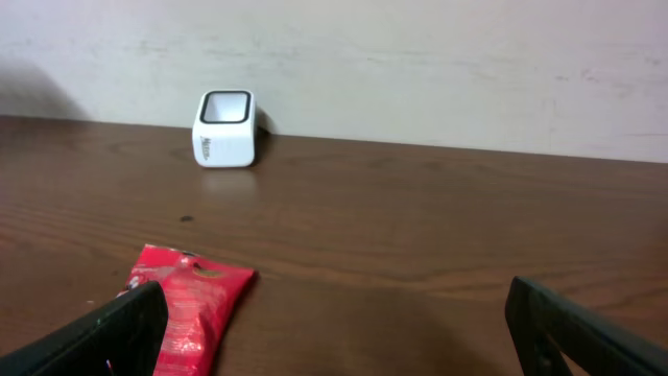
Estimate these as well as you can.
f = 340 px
what's the side-to-side gap from the fingers to the white barcode scanner
(Unit: centimetres) A rough figure will do. Positive means right.
Answer: -15
From the jaws, how far left or right is the red packet in centimetres? A rough figure will do. Count right as positive.
Answer: -10
